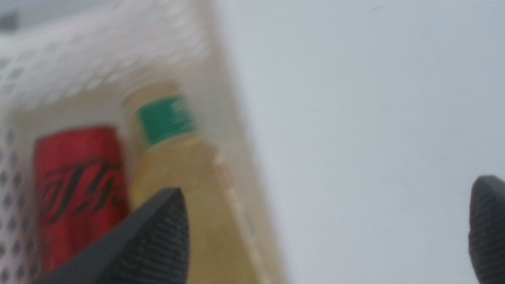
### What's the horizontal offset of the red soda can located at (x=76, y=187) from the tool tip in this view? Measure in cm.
Close to 14.8 cm left.

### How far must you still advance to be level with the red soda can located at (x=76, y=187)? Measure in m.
0.142 m or so.

